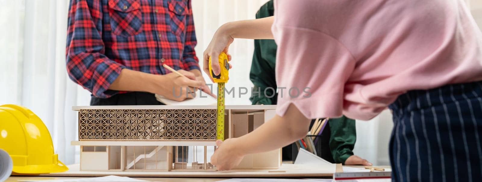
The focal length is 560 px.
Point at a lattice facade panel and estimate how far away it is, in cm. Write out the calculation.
Pixel: (147, 124)
Edge pixels: (78, 124), (215, 124)
Span in the image = 215 − 78 = 137 px
Actual span ≈ 34.8 cm
Distance = focal length × actual span / span in the image = 560 × 34.8 / 137 = 142.2 cm
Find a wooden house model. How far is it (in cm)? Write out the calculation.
Pixel: (164, 137)
Edge pixels: (71, 143), (279, 150)
Span in the image = √((279 − 71)² + (150 − 143)²) = 208 px
Actual span ≈ 53.3 cm
Distance = focal length × actual span / span in the image = 560 × 53.3 / 208 = 143.5 cm
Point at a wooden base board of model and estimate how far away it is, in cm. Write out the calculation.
Pixel: (228, 173)
Edge pixels: (42, 175), (341, 171)
Span in the image = √((341 − 42)² + (175 − 171)²) = 299 px
Actual span ≈ 74.0 cm
Distance = focal length × actual span / span in the image = 560 × 74.0 / 299 = 138.6 cm
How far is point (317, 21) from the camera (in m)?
0.95
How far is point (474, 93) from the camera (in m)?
0.93
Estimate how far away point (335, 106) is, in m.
0.95
